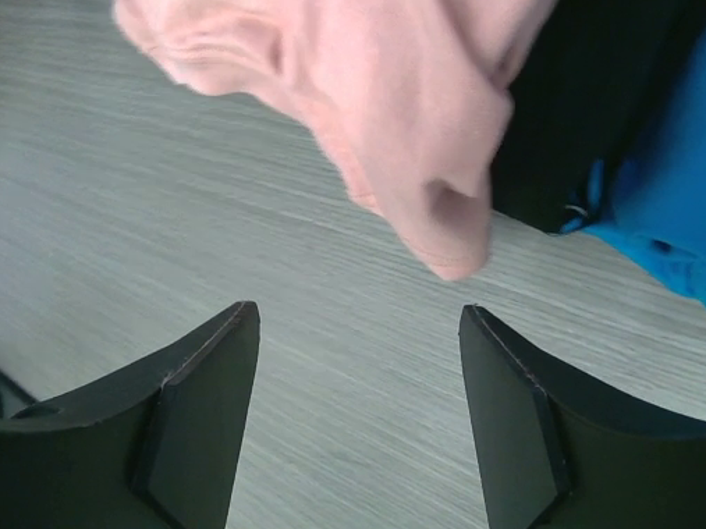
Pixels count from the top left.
Ranking the spot at pixel column 162, row 343 and the spot at pixel column 496, row 7 by depth, the farther comes out as the spot at pixel column 162, row 343.
Measured point to point, the spot at pixel column 506, row 99 and the spot at pixel column 237, row 341 are 9.5 centimetres apart.
In this image, the spot at pixel column 10, row 316 is behind the spot at pixel column 506, row 99 by roughly 42.8 centimetres.
The depth at the spot at pixel column 237, row 341 is 12.7 centimetres.
The spot at pixel column 496, row 7 and the spot at pixel column 557, row 248 are 12.3 centimetres apart.
